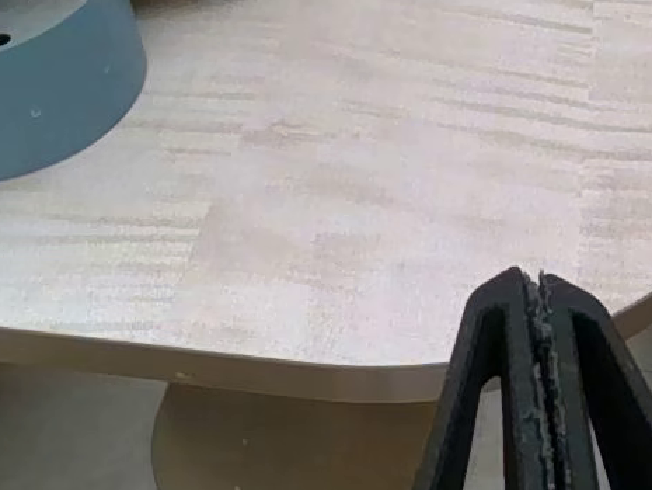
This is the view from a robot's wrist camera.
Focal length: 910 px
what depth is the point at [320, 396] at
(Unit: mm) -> 288 millimeters
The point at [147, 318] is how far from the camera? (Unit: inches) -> 11.8 inches
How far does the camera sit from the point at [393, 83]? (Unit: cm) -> 37.5 centimeters
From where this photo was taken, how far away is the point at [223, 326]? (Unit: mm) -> 295 millimeters
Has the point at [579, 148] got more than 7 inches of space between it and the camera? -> yes
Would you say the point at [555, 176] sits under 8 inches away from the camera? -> no
